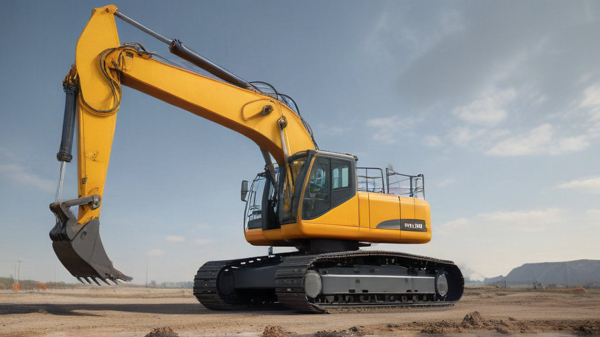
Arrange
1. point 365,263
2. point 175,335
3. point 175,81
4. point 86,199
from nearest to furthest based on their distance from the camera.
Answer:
point 175,335 < point 86,199 < point 175,81 < point 365,263

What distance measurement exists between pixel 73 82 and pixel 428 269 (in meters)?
10.5

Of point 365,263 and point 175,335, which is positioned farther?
point 365,263

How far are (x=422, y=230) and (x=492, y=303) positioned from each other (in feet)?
14.0

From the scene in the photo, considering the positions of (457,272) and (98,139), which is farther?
(457,272)

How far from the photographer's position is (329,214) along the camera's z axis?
1172cm

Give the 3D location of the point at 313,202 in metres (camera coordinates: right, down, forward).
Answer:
(0.32, 0.80, 11.59)

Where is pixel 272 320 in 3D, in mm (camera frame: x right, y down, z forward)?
(-518, 2910, 9570)

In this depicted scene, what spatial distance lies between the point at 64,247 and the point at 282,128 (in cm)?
567

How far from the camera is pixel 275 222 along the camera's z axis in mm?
12383

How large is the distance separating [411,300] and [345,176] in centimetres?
414

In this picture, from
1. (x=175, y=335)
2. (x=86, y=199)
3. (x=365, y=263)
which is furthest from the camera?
(x=365, y=263)

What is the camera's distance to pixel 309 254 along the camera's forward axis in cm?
1228

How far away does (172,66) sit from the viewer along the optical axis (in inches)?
424

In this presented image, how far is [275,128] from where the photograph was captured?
40.2ft

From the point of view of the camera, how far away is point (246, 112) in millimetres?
11750

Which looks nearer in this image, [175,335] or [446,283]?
[175,335]

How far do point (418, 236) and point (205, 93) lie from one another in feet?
22.5

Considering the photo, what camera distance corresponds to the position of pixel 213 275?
12.5 meters

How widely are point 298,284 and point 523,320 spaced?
4525mm

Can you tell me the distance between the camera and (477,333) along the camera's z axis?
25.3 ft

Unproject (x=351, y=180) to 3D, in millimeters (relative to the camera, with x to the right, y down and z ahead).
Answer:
(1257, 287, 12289)

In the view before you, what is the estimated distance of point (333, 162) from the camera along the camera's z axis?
39.8 feet
